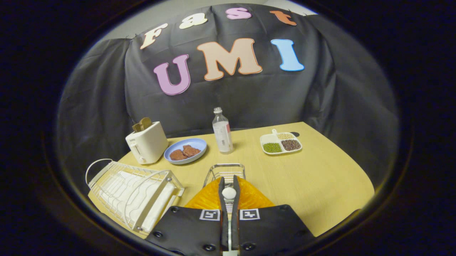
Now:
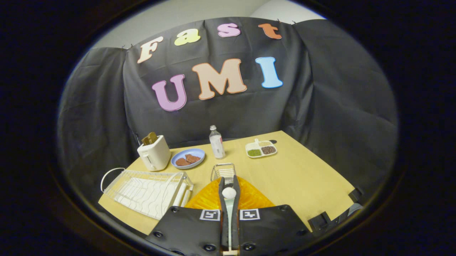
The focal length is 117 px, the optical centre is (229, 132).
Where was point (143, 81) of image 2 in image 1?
[145, 65]
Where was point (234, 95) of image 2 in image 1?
[247, 77]
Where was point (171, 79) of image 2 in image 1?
[173, 60]
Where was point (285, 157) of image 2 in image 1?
[312, 155]
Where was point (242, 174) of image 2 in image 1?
[254, 175]
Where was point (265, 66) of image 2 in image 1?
[283, 48]
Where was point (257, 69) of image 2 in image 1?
[273, 50]
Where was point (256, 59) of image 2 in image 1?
[272, 41]
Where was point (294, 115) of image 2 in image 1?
[317, 105]
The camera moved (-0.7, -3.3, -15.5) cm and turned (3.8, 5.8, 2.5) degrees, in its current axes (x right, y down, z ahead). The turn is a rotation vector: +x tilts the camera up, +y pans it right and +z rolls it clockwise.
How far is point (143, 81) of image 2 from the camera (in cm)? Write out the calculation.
Same point in image 1: (145, 65)
Lens distortion: too large to triangulate
Estimated depth ≈ 67.4 cm
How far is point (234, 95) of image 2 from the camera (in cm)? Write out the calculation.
Same point in image 1: (247, 77)
Lens distortion: too large to triangulate
Estimated depth ≈ 78.3 cm
